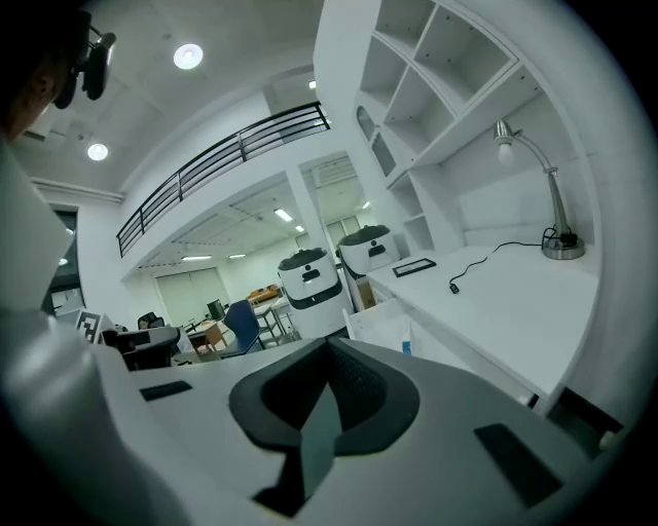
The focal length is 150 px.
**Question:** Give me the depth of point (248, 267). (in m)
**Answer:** 5.102 m

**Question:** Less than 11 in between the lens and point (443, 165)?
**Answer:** No

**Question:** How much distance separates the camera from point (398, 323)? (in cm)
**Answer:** 56.7 cm

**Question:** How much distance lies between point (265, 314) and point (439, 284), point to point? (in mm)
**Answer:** 2342 mm

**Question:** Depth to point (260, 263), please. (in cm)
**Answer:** 510.5 cm

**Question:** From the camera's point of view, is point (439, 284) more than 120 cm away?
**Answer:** No

